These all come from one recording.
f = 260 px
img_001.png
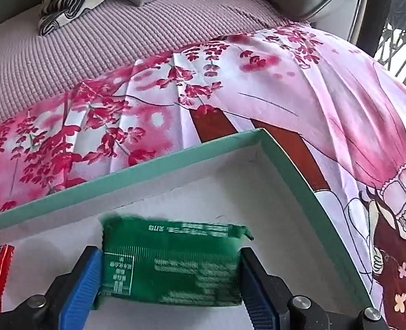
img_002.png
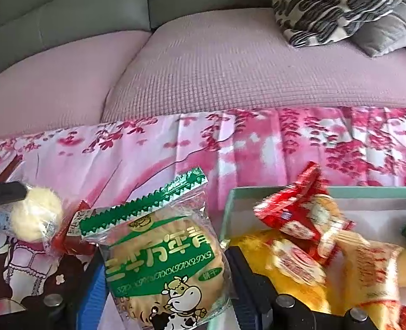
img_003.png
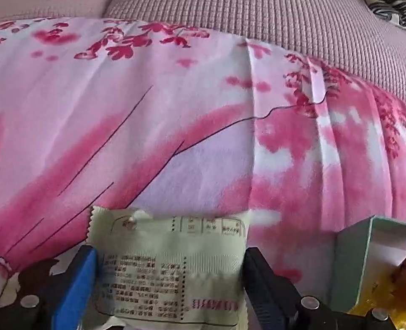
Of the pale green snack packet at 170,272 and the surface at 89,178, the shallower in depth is the pale green snack packet at 170,272.
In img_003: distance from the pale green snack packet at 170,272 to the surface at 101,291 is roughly 31 millimeters
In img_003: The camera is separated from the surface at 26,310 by 57 millimeters.
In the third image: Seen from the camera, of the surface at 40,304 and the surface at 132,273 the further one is the surface at 132,273.
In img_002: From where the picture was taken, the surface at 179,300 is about 92 millimeters away.
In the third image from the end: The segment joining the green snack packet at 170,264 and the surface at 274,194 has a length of 81 millimeters.
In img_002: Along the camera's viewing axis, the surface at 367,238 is 192 millimeters out.
